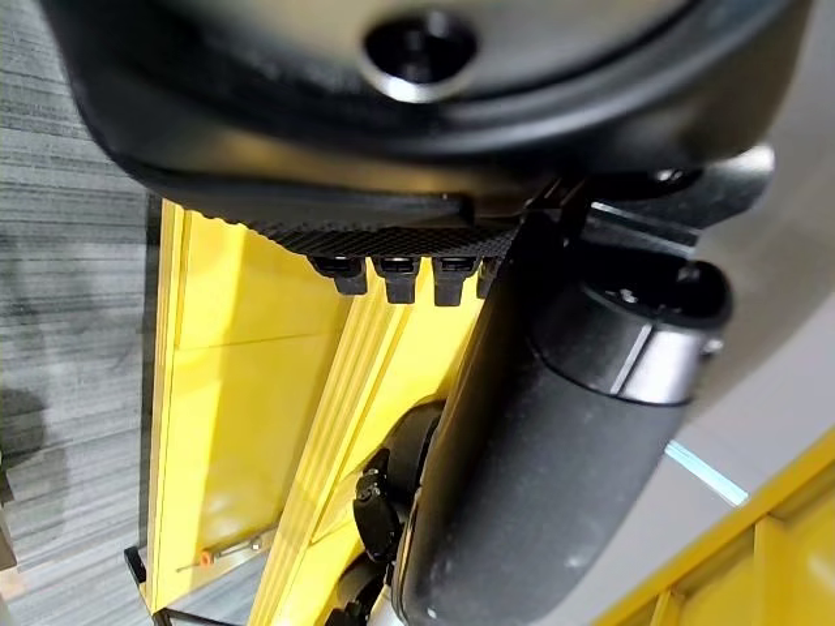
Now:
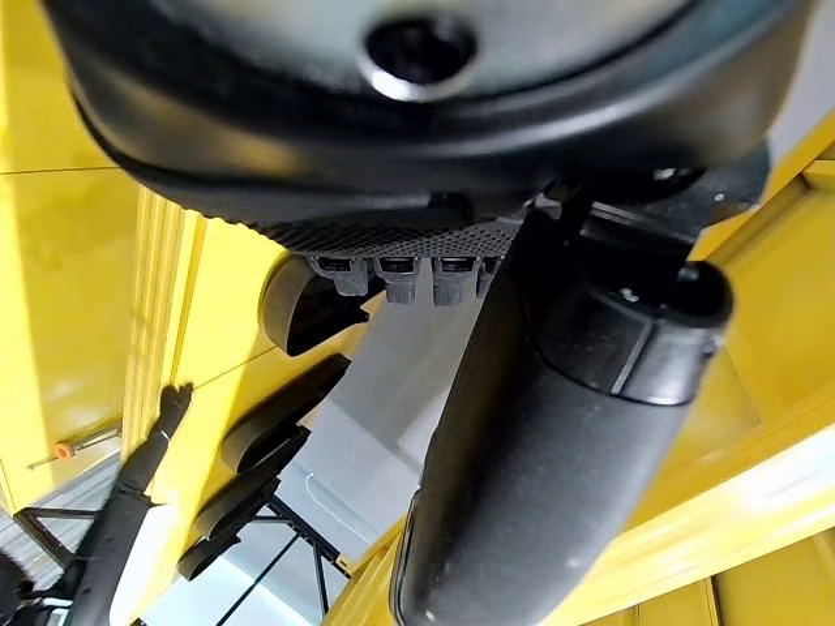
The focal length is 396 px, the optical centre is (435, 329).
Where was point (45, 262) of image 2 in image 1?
[233, 398]
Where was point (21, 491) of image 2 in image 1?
[165, 591]
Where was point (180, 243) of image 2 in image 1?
[349, 419]
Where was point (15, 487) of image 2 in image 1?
[161, 587]
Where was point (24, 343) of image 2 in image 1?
[203, 461]
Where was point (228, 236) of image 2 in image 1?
[383, 411]
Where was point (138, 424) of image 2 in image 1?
[282, 559]
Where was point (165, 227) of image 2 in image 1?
[339, 405]
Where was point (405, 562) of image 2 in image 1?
on the gripper
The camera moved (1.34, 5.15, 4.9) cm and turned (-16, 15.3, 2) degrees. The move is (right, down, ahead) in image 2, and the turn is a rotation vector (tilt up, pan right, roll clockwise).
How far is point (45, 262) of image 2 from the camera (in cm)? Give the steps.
Match in image 1: (233, 398)
Lens distortion: small
Without the rotation = (233, 398) rotated by (16, -15.3, -2) degrees = (80, 299)
Shift in y = 299 − 262 = 37 px
Pixels from centre = 299 − 329 = -30 px
Depth = (focal length × move down − pixels from centre × move ahead) / shift = (396 × 5.15 − (-30) × 4.9) / 37 = (2039.4 − (-147)) / 37 = 2186.4 / 37 = 59.1 cm
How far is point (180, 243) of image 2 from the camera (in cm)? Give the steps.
Match in image 1: (349, 419)
Lens distortion: small
Without the rotation = (349, 419) rotated by (16, -15.3, -2) degrees = (233, 315)
Shift in y = 315 − 243 = 72 px
Pixels from centre = 315 − 329 = -14 px
Depth = (focal length × move down − pixels from centre × move ahead) / shift = (396 × 5.15 − (-14) × 4.9) / 72 = (2039.4 − (-68.6)) / 72 = 2108 / 72 = 29.3 cm
